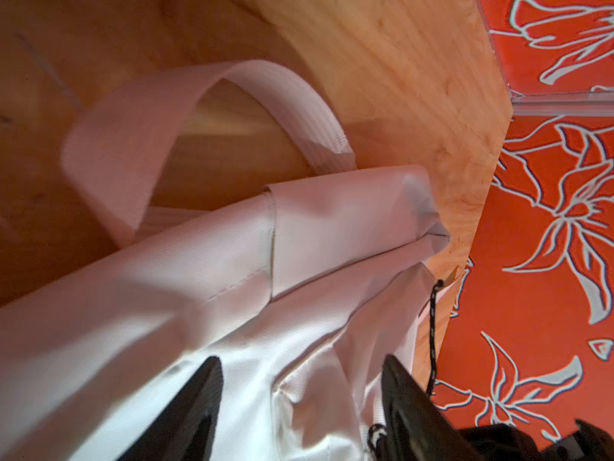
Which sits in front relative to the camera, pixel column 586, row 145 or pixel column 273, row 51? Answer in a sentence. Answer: Pixel column 273, row 51 is closest.
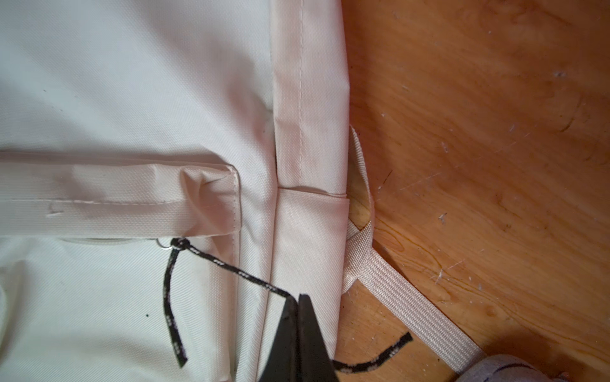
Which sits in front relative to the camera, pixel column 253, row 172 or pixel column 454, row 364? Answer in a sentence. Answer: Pixel column 253, row 172 is closest.
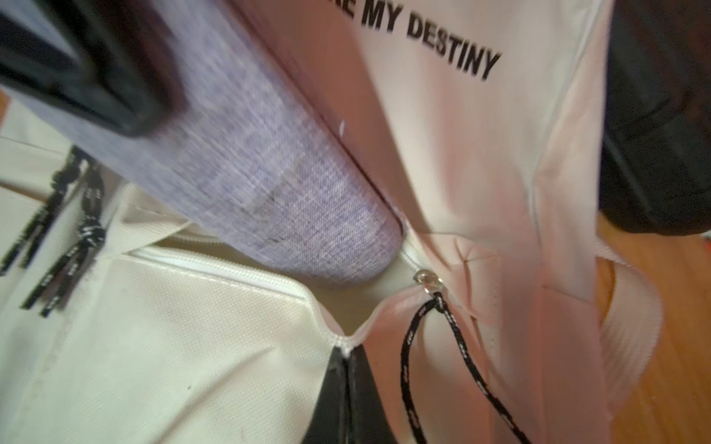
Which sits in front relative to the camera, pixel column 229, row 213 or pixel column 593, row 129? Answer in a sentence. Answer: Pixel column 229, row 213 is closest.
